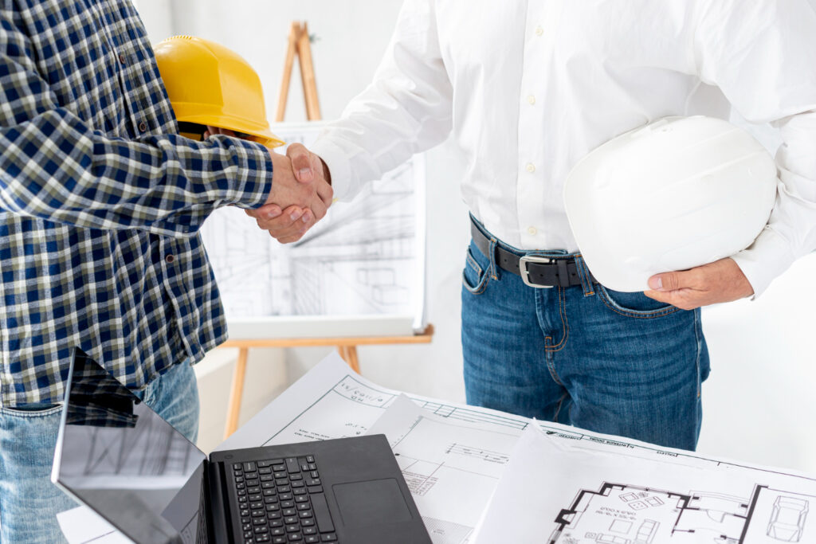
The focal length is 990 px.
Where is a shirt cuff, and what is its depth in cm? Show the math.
Position in the image: (765, 260)
Opposite edges: (751, 299), (779, 235)
Size in the image = sqrt((779 - 751)^2 + (299 - 235)^2) = 70 px
Actual size ≈ 9.2 cm
Distance = focal length * actual size / size in the image = 990 * 9.2 / 70 = 130.1 cm
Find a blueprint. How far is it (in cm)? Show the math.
Position in the image: (327, 258)
Opposite edges: (217, 283), (423, 235)
Size in the image = sqrt((423 - 217)^2 + (283 - 235)^2) = 212 px
Actual size ≈ 52.7 cm
Distance = focal length * actual size / size in the image = 990 * 52.7 / 212 = 246.1 cm
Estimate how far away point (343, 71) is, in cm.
277.3
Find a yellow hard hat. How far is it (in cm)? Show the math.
Position in the image: (213, 88)
Opposite edges: (159, 44), (278, 145)
Size in the image = sqrt((278 - 159)^2 + (145 - 44)^2) = 156 px
Actual size ≈ 23.2 cm
Distance = focal length * actual size / size in the image = 990 * 23.2 / 156 = 147.2 cm
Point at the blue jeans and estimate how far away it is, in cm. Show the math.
Position in the image: (582, 354)
Opposite edges: (462, 315), (700, 393)
Size in the image = sqrt((700 - 462)^2 + (393 - 315)^2) = 250 px
Actual size ≈ 37.1 cm
Distance = focal length * actual size / size in the image = 990 * 37.1 / 250 = 146.9 cm
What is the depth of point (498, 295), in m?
1.515
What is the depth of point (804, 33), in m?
1.247
